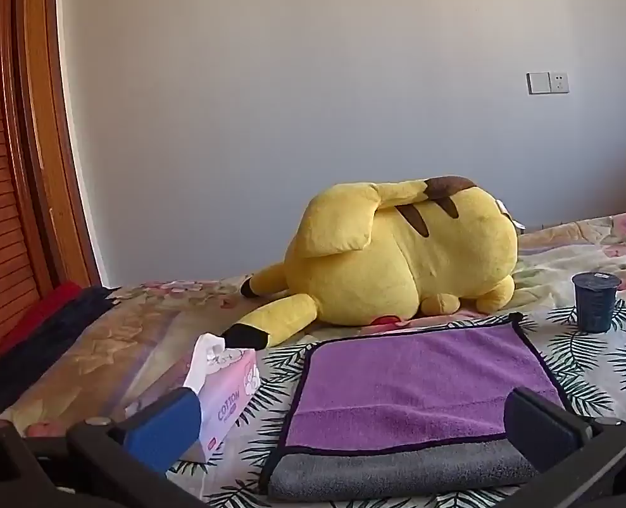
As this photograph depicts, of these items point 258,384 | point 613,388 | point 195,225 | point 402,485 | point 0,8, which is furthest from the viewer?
point 195,225

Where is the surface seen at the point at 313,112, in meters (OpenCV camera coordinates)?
(-0.003, -0.532, 1.720)

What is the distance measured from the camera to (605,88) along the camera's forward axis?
1.55 meters

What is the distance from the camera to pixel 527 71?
1.58m

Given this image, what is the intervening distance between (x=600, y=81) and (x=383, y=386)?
67.44 inches

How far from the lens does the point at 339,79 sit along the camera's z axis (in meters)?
1.68

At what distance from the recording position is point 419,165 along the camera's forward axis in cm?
172.8

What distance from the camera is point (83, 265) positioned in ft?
5.95

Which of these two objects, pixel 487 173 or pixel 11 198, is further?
pixel 487 173

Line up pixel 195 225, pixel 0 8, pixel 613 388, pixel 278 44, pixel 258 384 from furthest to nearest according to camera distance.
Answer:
pixel 195 225
pixel 278 44
pixel 0 8
pixel 258 384
pixel 613 388

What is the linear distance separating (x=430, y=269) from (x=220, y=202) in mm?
1258

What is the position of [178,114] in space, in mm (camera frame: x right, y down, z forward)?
(-540, -556, 1768)

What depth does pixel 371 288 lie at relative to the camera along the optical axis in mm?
721

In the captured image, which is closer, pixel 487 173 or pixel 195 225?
pixel 487 173

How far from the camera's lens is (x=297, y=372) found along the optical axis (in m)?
0.59

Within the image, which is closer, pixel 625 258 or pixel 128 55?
pixel 625 258

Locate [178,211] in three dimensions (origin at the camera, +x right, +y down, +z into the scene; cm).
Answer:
(-54.8, -17.5, 186.9)

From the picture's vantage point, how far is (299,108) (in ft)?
5.64

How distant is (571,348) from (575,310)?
0.416 ft

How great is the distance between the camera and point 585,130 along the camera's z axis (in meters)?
1.61

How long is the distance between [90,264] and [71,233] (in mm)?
173

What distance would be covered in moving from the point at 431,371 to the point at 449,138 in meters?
1.35

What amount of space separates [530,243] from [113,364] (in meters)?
0.87
